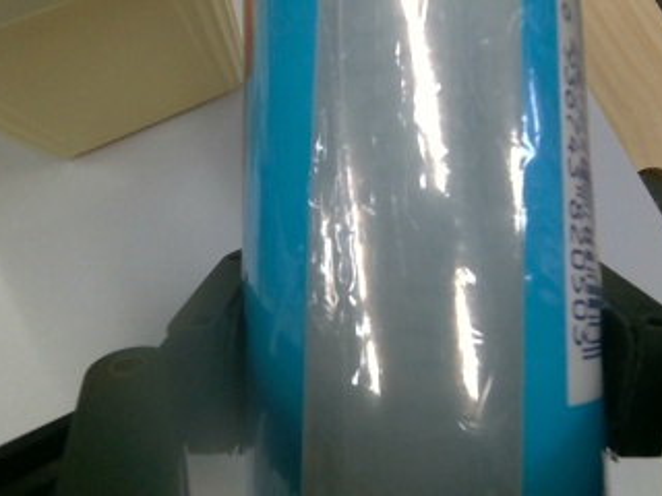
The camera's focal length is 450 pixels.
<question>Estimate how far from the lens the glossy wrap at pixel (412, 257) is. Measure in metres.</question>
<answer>approx. 0.067 metres</answer>
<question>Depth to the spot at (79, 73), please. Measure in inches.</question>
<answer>approx. 8.4 inches</answer>
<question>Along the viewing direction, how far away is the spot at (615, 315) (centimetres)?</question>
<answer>approx. 7.2 centimetres</answer>
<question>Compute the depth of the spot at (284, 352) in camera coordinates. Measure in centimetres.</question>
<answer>approx. 7.2 centimetres</answer>
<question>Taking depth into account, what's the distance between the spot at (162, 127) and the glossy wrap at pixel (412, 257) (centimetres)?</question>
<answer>approx. 26.9 centimetres</answer>
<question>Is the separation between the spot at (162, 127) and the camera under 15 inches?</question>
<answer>yep</answer>
